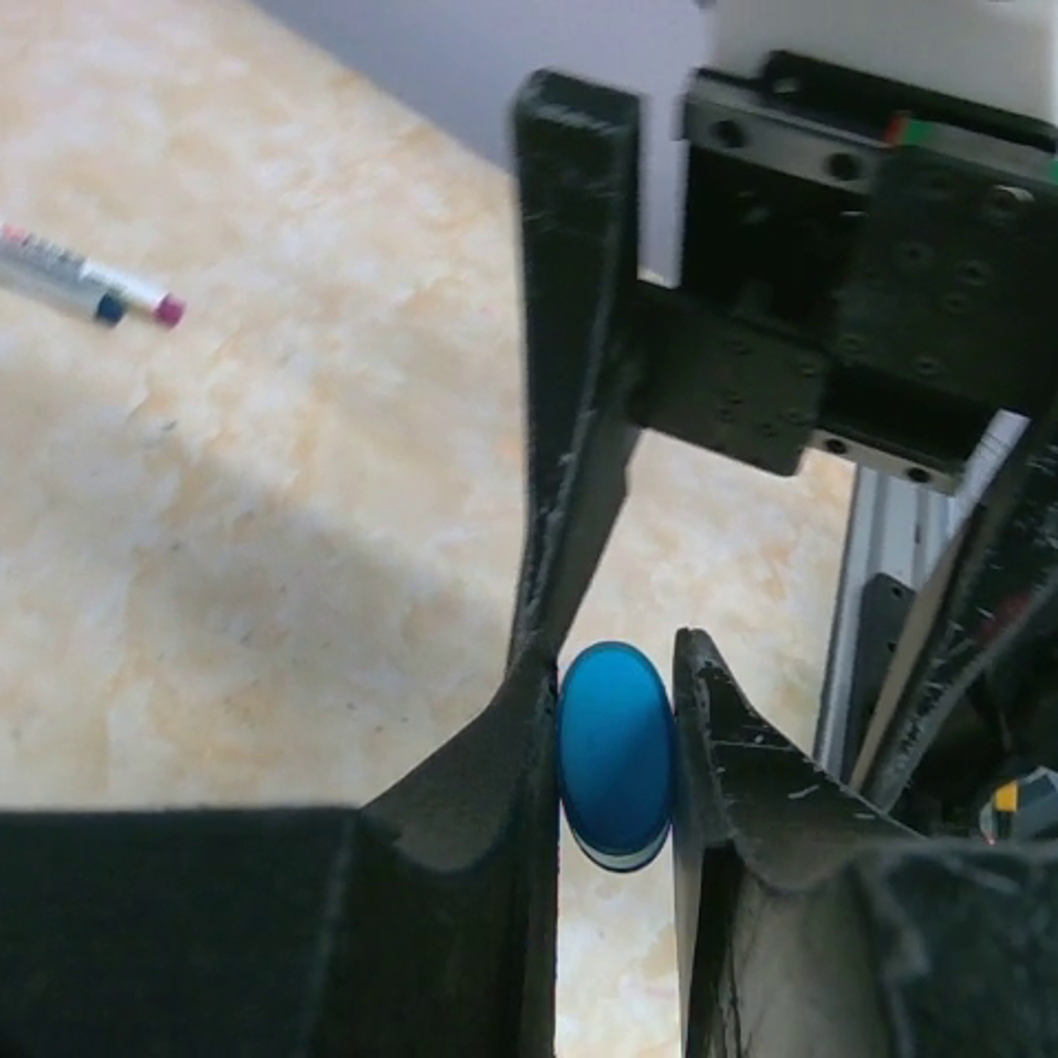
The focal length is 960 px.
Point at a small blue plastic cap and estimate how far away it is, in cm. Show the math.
Location: (613, 699)
Endpoints: (616, 642), (616, 869)
Size in the image = 869 - 642 = 227 px
Real size ~ 2.7 cm
Depth = focal length * real size / size in the image = 960 * 2.7 / 227 = 11.4 cm
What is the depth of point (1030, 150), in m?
0.150
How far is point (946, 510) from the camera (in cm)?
58.9
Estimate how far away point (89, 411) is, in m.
0.339
